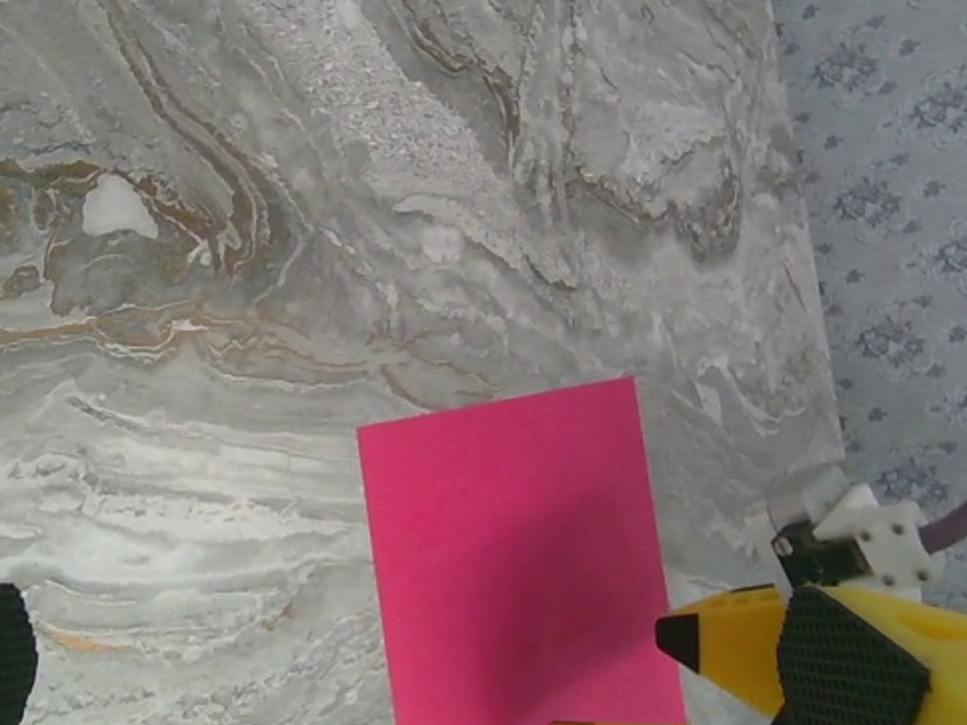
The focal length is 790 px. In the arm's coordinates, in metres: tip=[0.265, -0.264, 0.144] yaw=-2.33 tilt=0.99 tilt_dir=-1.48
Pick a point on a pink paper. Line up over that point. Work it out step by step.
Pink paper: pixel (519, 575)
Spot straight below the gripper: (9, 576)
Gap right in the picture ≈ 0.192 m
Gap up in the picture ≈ -0.008 m
Picture right, in the arm's axes = (cos(yaw), sin(yaw)) = (cos(-2.33), sin(-2.33)) = (-0.688, -0.725)
Picture up, in the arm's axes = (-sin(yaw), cos(yaw)) = (0.725, -0.688)
Move = gap right × picture right + gap up × picture up = 0.192 × (-0.688, -0.725) + (-0.008) × (0.725, -0.688) = (-0.138, -0.134) m
Target = tip + move = (0.265, -0.264) + (-0.138, -0.134) = (0.127, -0.398) m
Length of the move = √((-0.138)² + (-0.134)²) = 0.192 m
Already lined up (within 0.02 m)? 0.192 ≥ 0.02, so no
